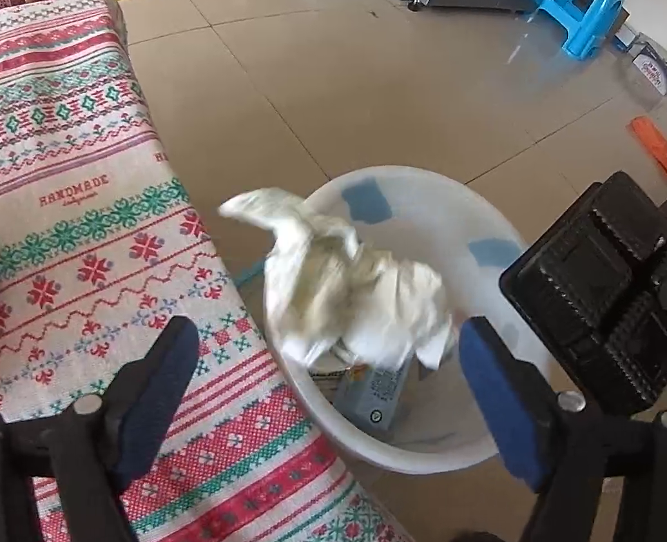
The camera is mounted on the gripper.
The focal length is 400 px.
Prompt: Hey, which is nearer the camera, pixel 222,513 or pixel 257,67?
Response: pixel 222,513

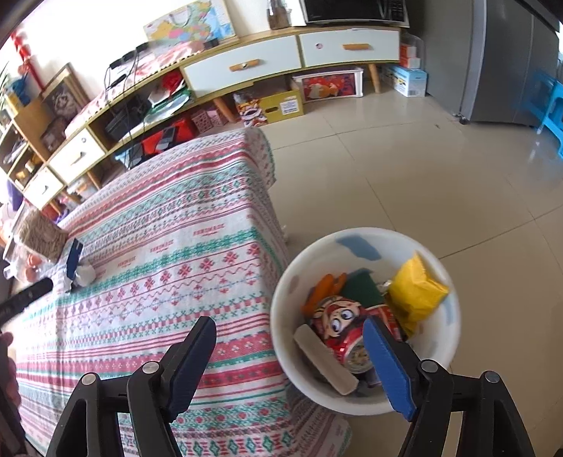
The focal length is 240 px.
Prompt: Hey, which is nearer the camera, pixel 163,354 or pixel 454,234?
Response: pixel 163,354

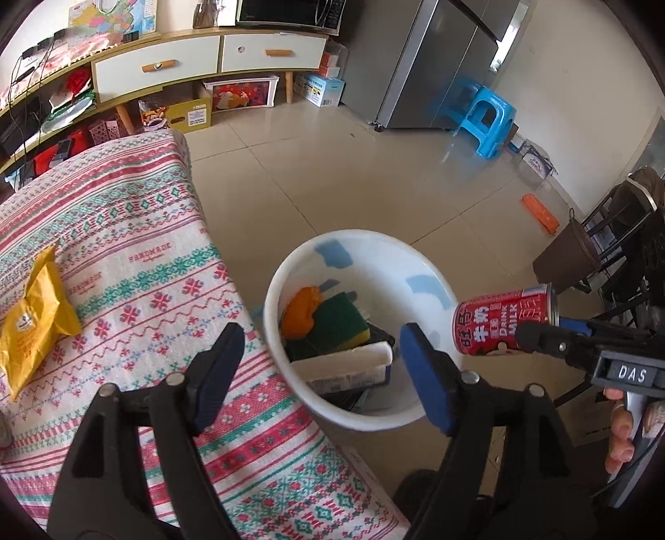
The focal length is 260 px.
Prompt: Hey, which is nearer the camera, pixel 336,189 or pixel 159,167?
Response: pixel 159,167

